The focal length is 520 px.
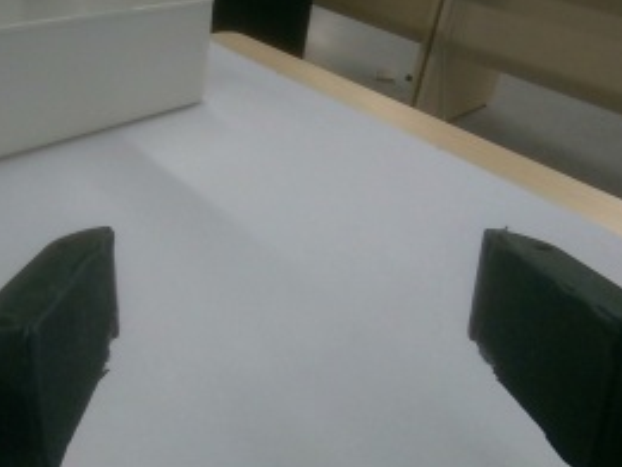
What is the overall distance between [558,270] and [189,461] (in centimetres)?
17.3

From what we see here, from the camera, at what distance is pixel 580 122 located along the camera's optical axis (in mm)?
2396

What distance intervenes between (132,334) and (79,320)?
7.43 inches

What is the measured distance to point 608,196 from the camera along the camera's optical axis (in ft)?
1.543

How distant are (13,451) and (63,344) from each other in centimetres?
1.4

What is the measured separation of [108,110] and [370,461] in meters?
0.313

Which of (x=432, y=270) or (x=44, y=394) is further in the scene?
(x=432, y=270)

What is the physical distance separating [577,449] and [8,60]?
363mm

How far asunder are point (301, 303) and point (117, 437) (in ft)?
0.383

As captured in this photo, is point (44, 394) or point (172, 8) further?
point (172, 8)

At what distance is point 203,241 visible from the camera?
1.029ft

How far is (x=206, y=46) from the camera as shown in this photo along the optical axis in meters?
0.423

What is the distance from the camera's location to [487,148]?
516mm

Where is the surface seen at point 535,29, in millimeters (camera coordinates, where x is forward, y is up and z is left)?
(1626, 612, -663)

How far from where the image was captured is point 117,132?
0.403 m

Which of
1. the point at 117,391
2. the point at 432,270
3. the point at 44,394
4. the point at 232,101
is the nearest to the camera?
the point at 44,394

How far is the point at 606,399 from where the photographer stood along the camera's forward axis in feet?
0.239

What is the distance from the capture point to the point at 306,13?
1.487m

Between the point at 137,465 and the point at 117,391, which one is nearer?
the point at 137,465

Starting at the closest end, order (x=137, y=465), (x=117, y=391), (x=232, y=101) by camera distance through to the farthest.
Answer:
(x=137, y=465) → (x=117, y=391) → (x=232, y=101)

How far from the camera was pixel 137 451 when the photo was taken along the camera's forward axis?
0.673 feet

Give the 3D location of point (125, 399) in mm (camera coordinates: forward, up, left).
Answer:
(222, -74, 83)

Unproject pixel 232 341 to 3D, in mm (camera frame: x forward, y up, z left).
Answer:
(257, -54, 40)
